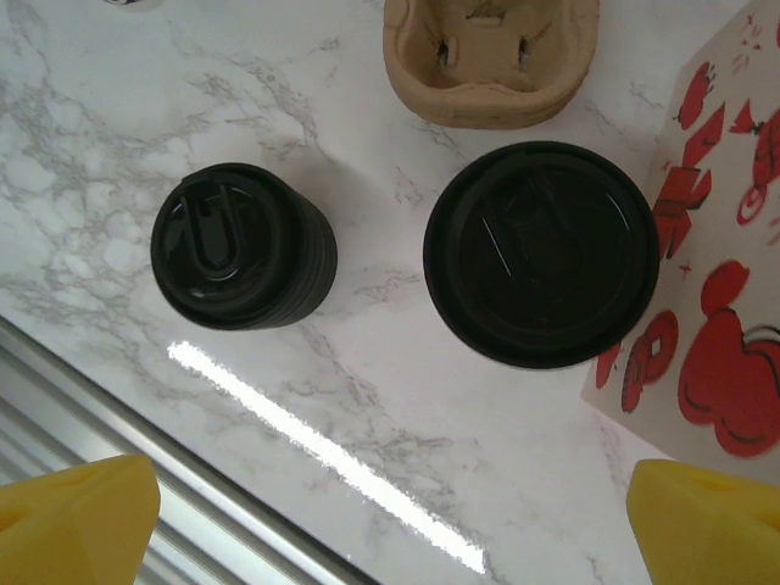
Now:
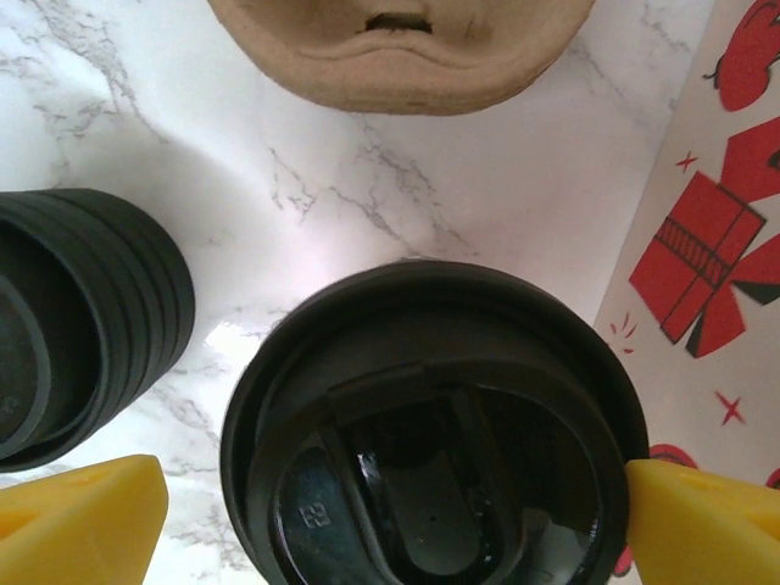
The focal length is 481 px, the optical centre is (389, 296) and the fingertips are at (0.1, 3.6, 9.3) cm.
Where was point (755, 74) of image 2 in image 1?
[696, 106]
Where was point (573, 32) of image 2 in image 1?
[580, 77]
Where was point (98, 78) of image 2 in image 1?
[298, 127]
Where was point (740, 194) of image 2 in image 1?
[690, 165]
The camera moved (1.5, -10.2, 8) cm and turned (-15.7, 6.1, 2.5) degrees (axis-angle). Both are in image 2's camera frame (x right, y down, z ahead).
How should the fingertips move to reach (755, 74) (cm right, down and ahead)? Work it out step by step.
Match in image 1: (696, 106)
Lens distortion: small
With the camera's turn undone = (696, 106) rotated by (15.7, -6.1, -2.5) degrees = (659, -65)
Disparity in y = -65 - 74 = -139 px
Pixels from centre = -65 - 296 = -361 px
Depth = (focal length * move down - pixels from centre * move ahead) / disparity = (481 * (-10.2) - (-361) * 8) / (-139) = (-4906.2 - (-2888)) / (-139) = -2018.2 / (-139) = 14.5 cm
Right of the camera = (x - centre x) * depth / focal length = (755 - 389) * 14.5 / 481 = 11.0 cm
Down from the camera = (y - centre y) * depth / focal length = (74 - 296) * 14.5 / 481 = -6.7 cm
From the fingertips = (right, down, depth) - fingertips = (11.0, -6.7, 14.5) - (0.1, 3.6, 9.3) = (10.9, -10.3, 5.2) cm
Between the fingers? no
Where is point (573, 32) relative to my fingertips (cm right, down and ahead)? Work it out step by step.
Match in image 1: (580, 77)
Lens distortion: small
With the camera's turn undone = (580, 77) rotated by (15.7, -6.1, -2.5) degrees = (538, -106)
Disparity in y = -106 - 32 = -138 px
Pixels from centre = -106 - 296 = -402 px
Depth = (focal length * move down - pixels from centre * move ahead) / disparity = (481 * (-10.2) - (-402) * 8) / (-138) = (-4906.2 - (-3216)) / (-138) = -1690.2 / (-138) = 12.2 cm
Right of the camera = (x - centre x) * depth / focal length = (573 - 389) * 12.2 / 481 = 4.7 cm
Down from the camera = (y - centre y) * depth / focal length = (32 - 296) * 12.2 / 481 = -6.7 cm
From the fingertips = (right, down, depth) - fingertips = (4.7, -6.7, 12.2) - (0.1, 3.6, 9.3) = (4.6, -10.3, 2.9) cm
Between the fingers? no
